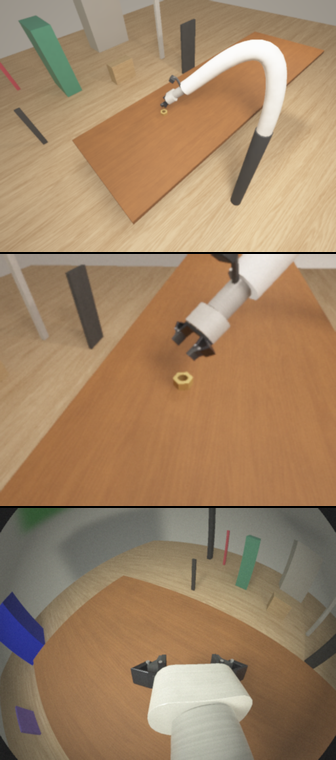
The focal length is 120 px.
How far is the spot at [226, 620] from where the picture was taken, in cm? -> 31.9 cm.
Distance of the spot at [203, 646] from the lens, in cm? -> 28.0 cm.
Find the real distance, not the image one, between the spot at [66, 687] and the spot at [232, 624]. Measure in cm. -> 50.6 cm.
